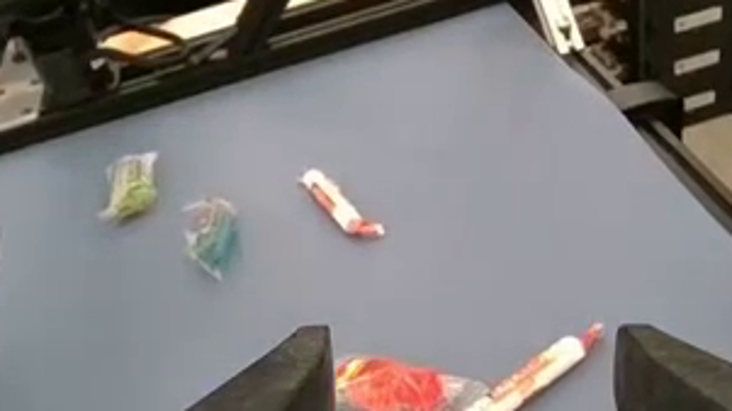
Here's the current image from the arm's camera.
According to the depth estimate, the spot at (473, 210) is 45.3 cm from the camera.
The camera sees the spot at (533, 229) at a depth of 42.8 cm.
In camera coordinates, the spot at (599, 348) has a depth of 35.4 cm.
